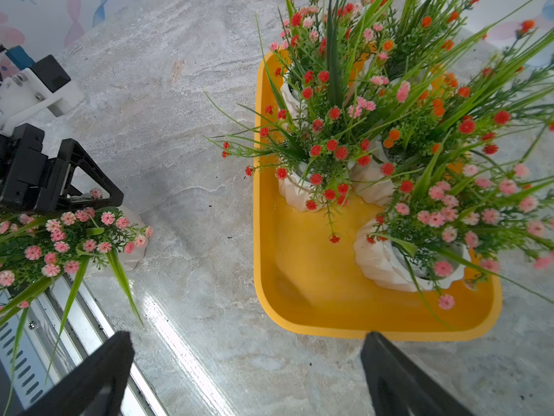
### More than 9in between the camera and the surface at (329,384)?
yes

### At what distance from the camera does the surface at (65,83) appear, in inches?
It's about 8.7in away.

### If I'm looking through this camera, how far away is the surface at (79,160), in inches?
Depth: 8.3in.

